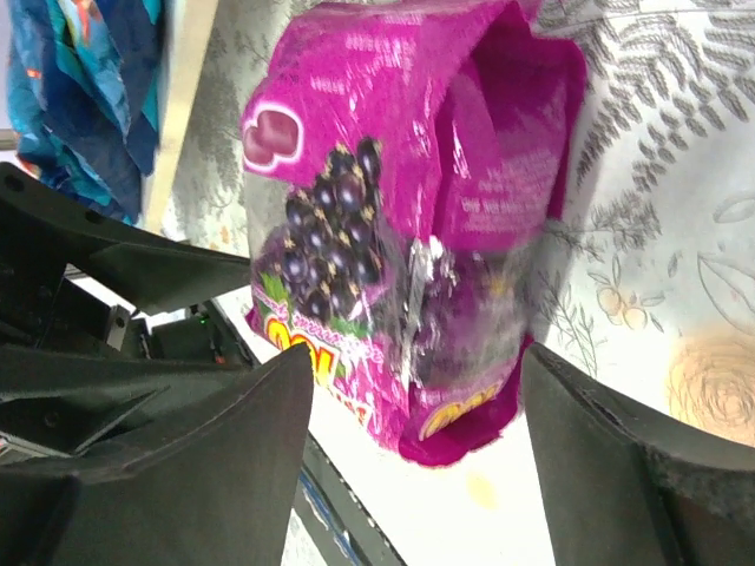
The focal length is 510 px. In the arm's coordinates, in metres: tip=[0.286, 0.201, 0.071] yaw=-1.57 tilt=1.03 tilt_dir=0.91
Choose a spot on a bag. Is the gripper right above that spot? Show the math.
Bag: pixel (412, 109)
Where the gripper would land: (464, 335)
Offset right in the picture ≈ -0.007 m
Offset up in the picture ≈ 0.067 m
Picture right, in the arm's axes = (cos(yaw), sin(yaw)) = (cos(-1.57), sin(-1.57)) = (0.001, -1.000)
Picture up, in the arm's axes = (-sin(yaw), cos(yaw)) = (1.000, 0.001)
Move = offset right × picture right + offset up × picture up = -0.007 × (0.001, -1.000) + 0.067 × (1.000, 0.001) = (0.067, 0.007) m
New position = tip + move = (0.286, 0.201) + (0.067, 0.007) = (0.353, 0.208) m
Distance to move = √(0.067² + 0.007²) = 0.067 m
Lined up (within 0.02 m)? 0.067 ≥ 0.02, so no
